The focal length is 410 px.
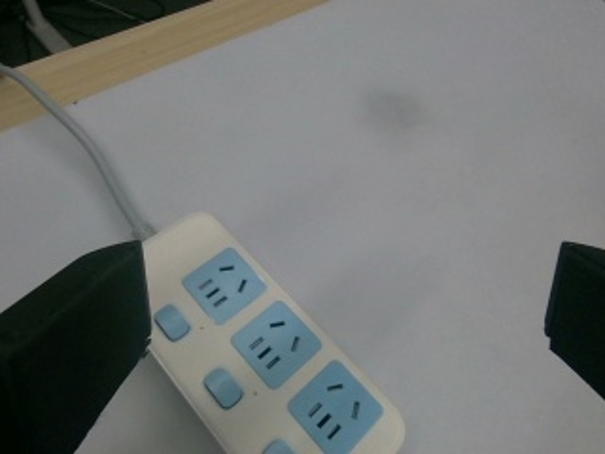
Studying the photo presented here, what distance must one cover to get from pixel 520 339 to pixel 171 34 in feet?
1.334

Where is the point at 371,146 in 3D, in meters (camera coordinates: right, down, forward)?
(0.056, -0.065, 0.329)

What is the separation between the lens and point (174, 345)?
0.660ft

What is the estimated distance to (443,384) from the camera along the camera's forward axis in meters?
0.234

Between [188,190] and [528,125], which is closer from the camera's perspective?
[188,190]

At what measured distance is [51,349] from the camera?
60 mm

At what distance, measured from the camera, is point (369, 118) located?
0.346 metres

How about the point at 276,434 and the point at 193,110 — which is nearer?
the point at 276,434

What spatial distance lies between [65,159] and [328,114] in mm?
201

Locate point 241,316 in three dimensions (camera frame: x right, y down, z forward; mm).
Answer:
(-31, 46, 211)

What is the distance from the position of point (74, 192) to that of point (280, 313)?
16.9 centimetres

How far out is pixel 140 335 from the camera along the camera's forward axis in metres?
0.082

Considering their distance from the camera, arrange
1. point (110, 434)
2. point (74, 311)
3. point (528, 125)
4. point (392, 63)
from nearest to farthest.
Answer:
point (74, 311), point (110, 434), point (528, 125), point (392, 63)

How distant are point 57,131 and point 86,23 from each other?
147.6cm

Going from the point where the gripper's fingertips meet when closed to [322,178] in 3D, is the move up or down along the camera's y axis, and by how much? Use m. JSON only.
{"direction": "up", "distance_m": 0.043}

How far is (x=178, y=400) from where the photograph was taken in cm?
21.7

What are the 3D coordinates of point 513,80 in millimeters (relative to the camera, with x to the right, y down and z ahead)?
(206, -143, 395)

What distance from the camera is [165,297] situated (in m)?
0.213

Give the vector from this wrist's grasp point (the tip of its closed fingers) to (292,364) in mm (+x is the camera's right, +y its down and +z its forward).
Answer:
(-17, 60, 88)

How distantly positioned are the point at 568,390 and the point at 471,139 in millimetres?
203

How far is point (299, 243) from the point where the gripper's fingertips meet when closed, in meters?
0.163

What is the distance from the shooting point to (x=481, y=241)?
0.291 m

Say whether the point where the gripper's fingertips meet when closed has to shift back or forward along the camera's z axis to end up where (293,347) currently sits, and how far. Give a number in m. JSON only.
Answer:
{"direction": "forward", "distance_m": 0.093}

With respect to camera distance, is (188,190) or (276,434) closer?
(276,434)

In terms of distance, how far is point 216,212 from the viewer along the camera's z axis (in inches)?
11.08

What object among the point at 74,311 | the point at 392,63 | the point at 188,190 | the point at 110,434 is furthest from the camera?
the point at 392,63

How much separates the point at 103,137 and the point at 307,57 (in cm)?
19.3
